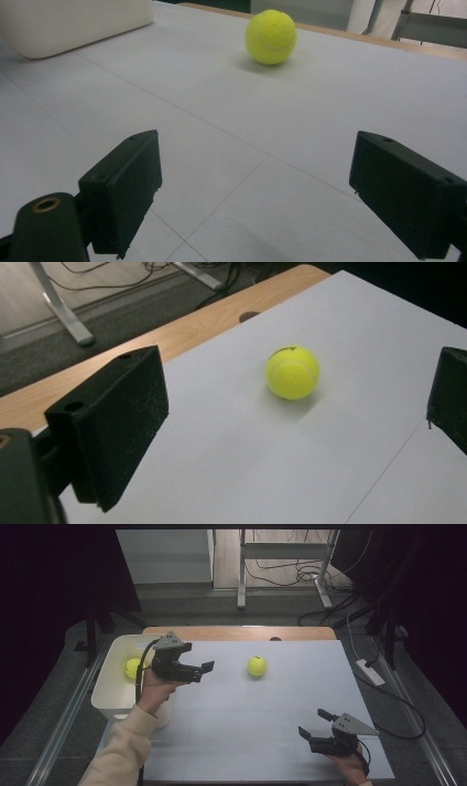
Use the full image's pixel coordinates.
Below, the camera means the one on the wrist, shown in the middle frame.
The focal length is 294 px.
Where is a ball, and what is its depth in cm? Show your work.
Position in the image: (290, 373)
Endpoints: (264, 373), (319, 373)
Size in pixels = 319 − 264 = 55 px
Physical size ≈ 6.4 cm
Depth = focal length × physical size ÷ size in pixels = 294 × 6.4 ÷ 55 = 34.2 cm
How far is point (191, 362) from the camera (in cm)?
40.5
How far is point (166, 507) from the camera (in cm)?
27.3
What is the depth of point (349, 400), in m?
0.383
